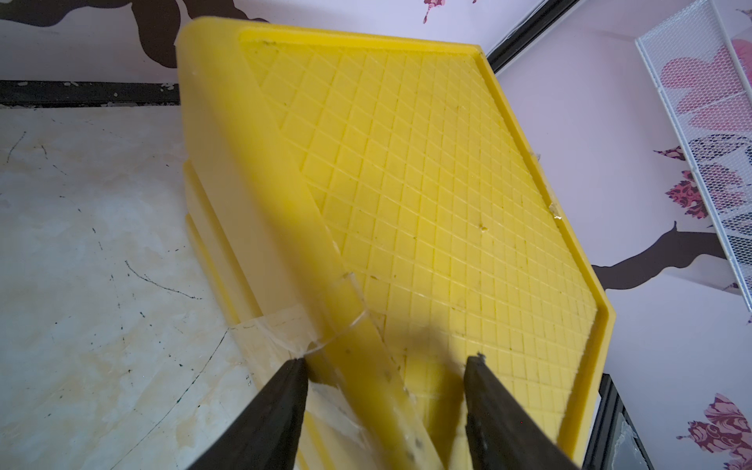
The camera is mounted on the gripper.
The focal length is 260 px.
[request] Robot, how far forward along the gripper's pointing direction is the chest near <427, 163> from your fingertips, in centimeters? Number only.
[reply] 5.8
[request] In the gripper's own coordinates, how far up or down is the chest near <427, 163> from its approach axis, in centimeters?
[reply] up 5.7
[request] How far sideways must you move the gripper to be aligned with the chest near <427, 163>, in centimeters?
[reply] right 2.2
